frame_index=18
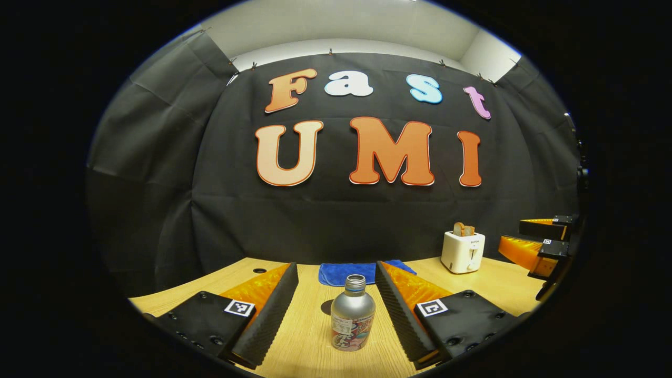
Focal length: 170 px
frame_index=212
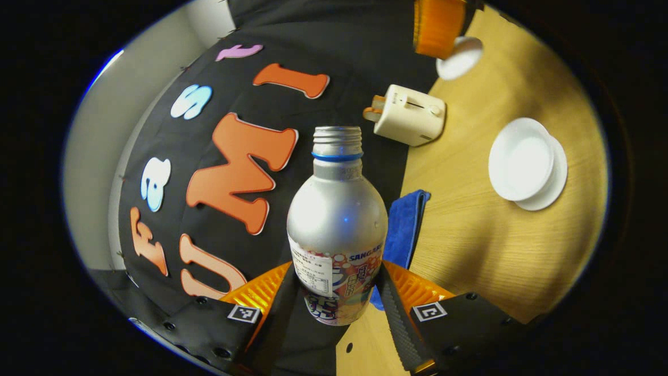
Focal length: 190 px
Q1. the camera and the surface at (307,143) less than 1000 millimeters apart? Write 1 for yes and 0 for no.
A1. 1

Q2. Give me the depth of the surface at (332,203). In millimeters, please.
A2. 90

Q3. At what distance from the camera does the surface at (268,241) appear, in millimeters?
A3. 487

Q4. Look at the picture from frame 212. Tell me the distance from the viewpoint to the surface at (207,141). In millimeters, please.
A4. 536

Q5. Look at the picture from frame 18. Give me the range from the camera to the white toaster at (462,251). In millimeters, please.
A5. 425

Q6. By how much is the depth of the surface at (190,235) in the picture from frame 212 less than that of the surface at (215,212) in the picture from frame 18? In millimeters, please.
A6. 195

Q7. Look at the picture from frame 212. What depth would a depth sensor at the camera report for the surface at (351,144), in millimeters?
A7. 88

